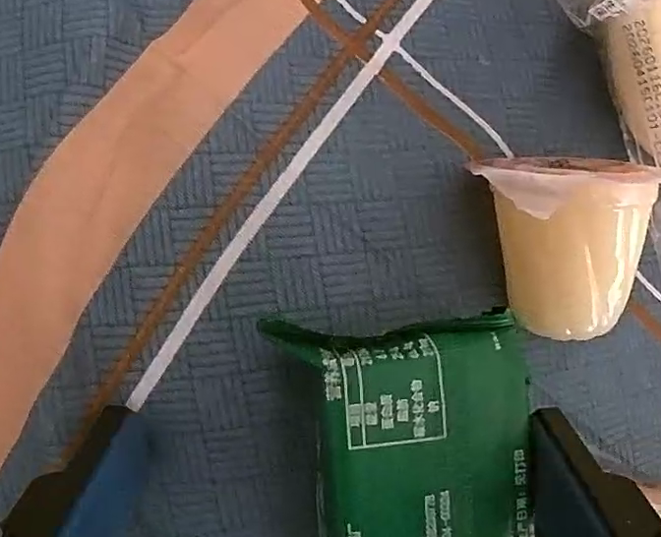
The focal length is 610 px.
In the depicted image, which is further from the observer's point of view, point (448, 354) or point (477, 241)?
point (477, 241)

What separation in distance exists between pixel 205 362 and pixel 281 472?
2.5 centimetres

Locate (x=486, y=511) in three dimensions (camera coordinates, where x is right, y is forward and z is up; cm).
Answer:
(2.6, 9.3, -4.1)

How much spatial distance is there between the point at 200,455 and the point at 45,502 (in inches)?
1.37

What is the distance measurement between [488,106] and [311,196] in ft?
0.146

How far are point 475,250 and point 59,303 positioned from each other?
0.081 metres

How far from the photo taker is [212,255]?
109 mm

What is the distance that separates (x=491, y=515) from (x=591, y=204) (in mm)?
57

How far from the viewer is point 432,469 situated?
0.093 metres

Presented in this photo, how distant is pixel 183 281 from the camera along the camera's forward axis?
0.107 m

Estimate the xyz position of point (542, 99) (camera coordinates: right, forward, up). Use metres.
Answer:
(0.048, 0.128, 0.038)

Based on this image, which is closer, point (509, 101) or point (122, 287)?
point (122, 287)

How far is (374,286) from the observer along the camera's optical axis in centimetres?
11.5

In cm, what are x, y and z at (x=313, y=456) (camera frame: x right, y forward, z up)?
(-0.3, 10.9, -3.5)

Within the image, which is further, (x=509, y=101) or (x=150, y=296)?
(x=509, y=101)

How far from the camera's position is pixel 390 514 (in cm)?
9.1

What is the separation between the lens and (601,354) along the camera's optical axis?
0.124 meters

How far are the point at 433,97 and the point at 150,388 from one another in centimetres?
8.1

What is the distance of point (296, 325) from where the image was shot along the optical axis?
4.33 inches

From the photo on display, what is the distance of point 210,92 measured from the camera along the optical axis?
0.113 m

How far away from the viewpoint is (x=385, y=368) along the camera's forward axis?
3.74 inches
